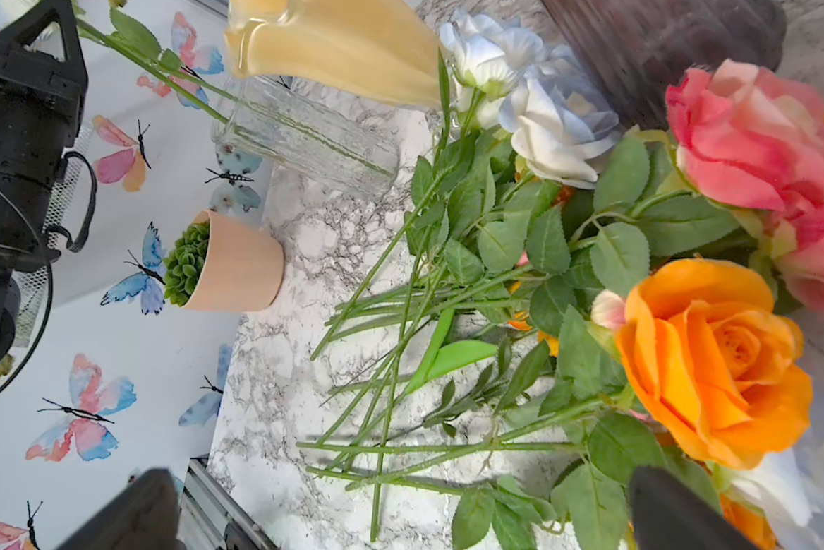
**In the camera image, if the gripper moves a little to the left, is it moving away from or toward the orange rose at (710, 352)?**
Away from

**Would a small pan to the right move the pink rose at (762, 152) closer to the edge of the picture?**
No

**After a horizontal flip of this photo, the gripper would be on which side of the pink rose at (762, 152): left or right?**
Right

